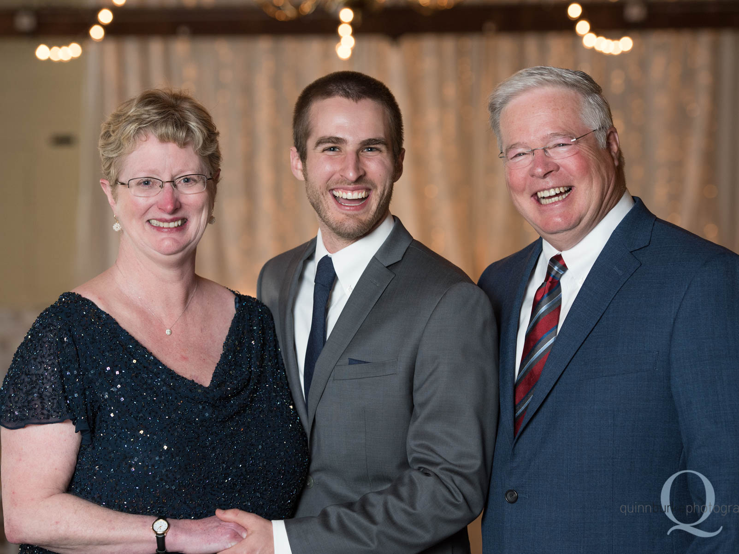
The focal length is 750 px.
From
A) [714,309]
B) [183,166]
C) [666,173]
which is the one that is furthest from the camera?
[666,173]

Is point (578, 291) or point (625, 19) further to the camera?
point (625, 19)

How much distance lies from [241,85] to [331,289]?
653 centimetres

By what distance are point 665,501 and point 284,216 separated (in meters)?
6.95

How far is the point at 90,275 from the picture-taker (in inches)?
328

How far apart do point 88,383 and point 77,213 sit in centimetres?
746

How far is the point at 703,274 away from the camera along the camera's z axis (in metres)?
1.79

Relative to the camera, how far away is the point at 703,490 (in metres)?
1.76

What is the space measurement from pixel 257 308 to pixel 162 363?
0.44m

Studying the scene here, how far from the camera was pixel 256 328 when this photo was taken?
2.30m

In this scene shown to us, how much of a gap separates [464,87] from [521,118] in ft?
21.2

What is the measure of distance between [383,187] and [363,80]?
332 millimetres

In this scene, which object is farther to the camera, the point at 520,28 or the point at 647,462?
the point at 520,28

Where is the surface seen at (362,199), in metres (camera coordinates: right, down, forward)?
(-0.02, -0.24, 2.30)

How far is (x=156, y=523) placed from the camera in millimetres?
1888

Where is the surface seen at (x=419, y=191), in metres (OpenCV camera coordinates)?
(0.56, -0.96, 8.41)

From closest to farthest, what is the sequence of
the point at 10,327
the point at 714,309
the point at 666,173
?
the point at 714,309 < the point at 10,327 < the point at 666,173

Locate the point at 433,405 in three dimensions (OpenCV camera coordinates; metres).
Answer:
(0.17, 0.34, 1.99)

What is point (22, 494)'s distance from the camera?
6.07 feet

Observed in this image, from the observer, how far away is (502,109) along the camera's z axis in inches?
86.6

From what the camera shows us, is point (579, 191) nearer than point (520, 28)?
Yes

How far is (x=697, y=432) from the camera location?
5.74 ft

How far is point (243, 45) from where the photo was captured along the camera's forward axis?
831cm
